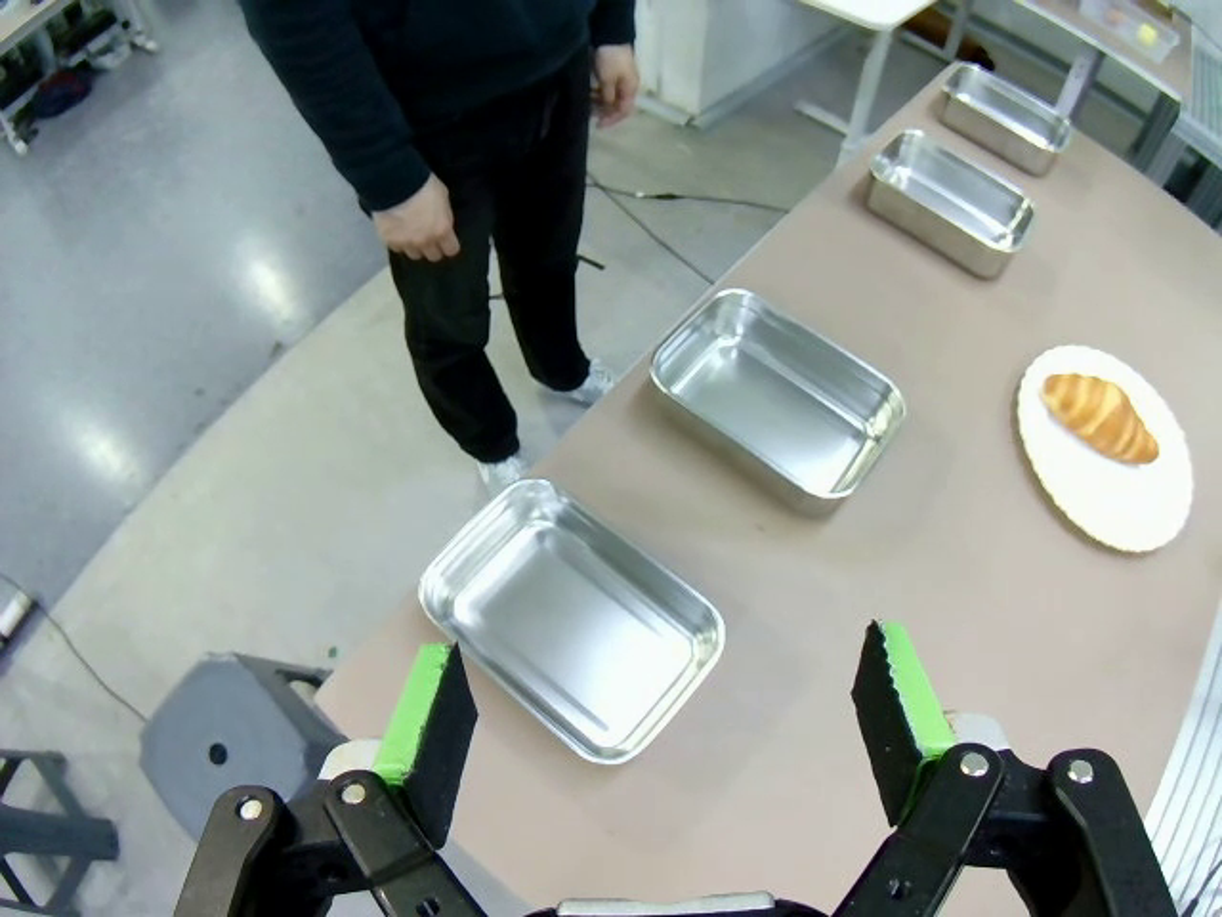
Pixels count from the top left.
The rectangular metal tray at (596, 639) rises 5.2 cm from the tabletop.
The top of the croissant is 4.8 cm above the tabletop.
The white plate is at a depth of 51.4 cm.
